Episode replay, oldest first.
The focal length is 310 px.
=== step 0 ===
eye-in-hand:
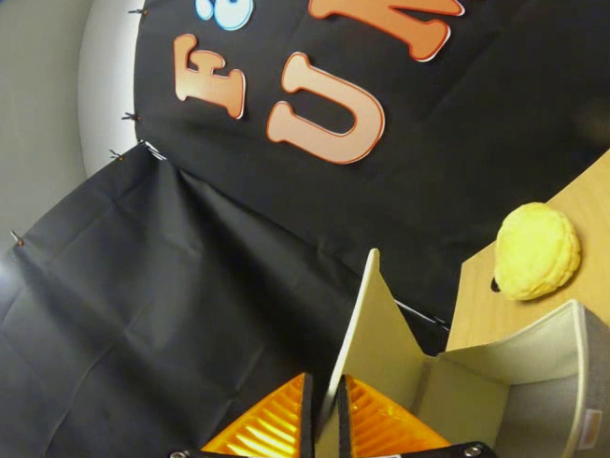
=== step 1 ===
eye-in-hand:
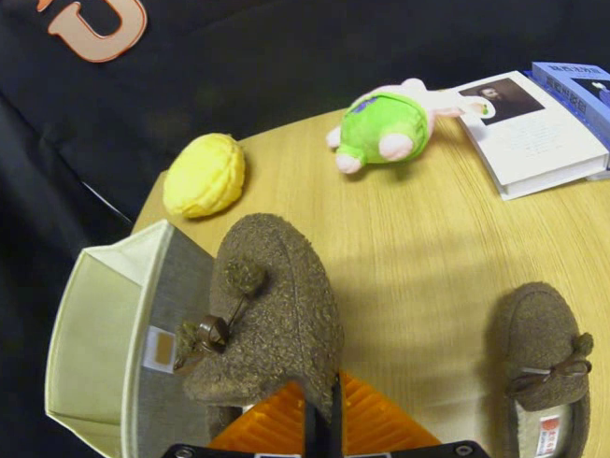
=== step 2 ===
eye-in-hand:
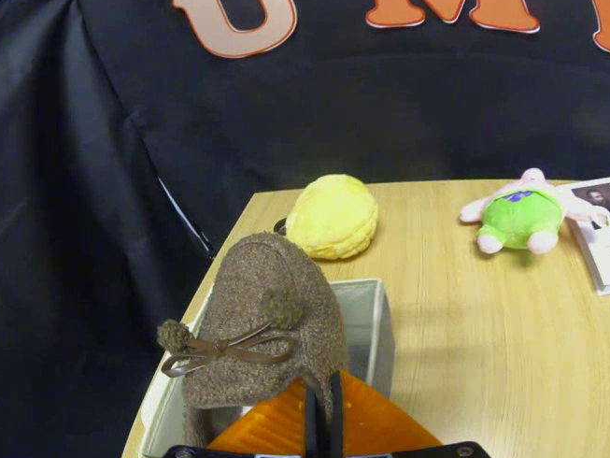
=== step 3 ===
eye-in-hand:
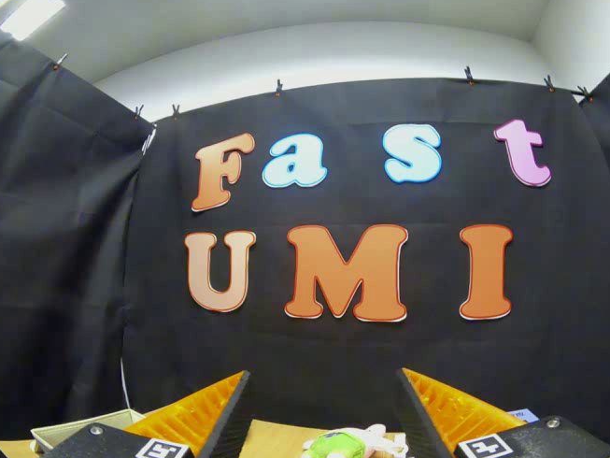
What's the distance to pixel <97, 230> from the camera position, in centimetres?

98.5

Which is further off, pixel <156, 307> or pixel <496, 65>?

pixel <496, 65>

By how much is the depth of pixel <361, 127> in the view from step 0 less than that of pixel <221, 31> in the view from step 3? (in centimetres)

122.3

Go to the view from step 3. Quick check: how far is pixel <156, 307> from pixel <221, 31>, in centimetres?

235.5

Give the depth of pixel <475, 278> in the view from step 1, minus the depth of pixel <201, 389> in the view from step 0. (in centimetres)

-36.3

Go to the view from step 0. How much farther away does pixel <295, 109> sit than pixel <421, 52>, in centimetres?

25.3

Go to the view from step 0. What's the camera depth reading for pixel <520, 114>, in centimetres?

46.9

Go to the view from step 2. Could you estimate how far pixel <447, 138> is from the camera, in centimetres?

60.1

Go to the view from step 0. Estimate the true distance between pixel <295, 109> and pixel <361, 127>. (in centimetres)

18.3

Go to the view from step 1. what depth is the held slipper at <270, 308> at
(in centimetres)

13.7

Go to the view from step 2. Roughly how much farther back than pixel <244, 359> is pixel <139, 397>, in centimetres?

53.0

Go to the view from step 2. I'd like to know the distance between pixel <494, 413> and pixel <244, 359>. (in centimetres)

33.6

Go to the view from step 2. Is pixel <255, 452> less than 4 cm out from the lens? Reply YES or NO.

NO

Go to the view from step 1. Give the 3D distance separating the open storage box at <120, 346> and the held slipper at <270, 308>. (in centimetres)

33.3

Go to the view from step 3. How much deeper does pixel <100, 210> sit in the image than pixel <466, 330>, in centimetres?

28.4

